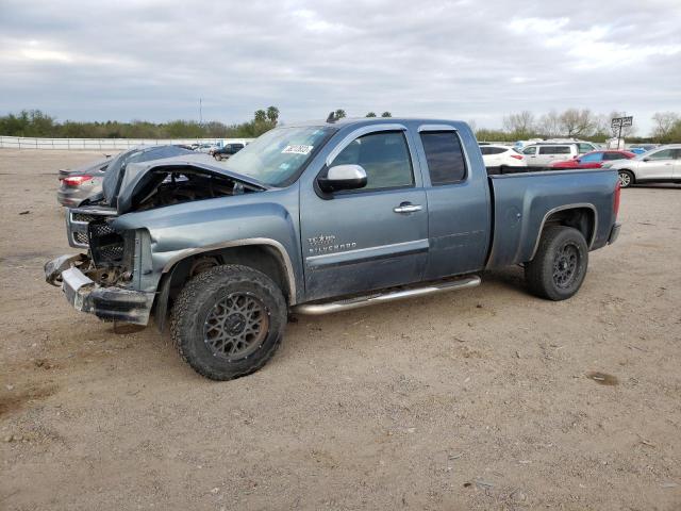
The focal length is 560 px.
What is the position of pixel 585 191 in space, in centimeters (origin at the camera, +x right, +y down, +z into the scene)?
(254, -67, 581)

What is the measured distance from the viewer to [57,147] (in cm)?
6738

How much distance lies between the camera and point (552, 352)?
4.55 meters

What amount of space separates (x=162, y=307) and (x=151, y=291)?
0.64 feet

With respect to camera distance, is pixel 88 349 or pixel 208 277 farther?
pixel 88 349

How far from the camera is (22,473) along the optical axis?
9.75 ft

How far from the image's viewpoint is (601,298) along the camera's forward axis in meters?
6.00

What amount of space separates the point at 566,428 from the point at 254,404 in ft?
6.46

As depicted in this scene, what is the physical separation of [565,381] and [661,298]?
265 cm

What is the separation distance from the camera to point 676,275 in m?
6.89

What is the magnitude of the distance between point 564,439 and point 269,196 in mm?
2491

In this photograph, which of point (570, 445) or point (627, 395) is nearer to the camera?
point (570, 445)

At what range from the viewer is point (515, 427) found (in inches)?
134

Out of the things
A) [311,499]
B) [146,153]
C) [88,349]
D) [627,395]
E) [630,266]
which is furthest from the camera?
[630,266]

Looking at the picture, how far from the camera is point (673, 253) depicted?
8.13 m

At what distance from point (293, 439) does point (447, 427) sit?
0.94 m

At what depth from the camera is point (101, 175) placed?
38.0 feet

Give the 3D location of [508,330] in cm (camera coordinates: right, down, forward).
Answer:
(151, 68, 506)

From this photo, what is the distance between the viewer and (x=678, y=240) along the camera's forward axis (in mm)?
9219

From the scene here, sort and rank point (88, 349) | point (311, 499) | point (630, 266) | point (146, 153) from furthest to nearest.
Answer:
point (630, 266) → point (146, 153) → point (88, 349) → point (311, 499)

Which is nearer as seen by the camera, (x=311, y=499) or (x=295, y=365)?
(x=311, y=499)

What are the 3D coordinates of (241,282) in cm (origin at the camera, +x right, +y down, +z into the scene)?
(-69, 19, 391)

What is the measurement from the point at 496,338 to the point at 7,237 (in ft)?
27.6
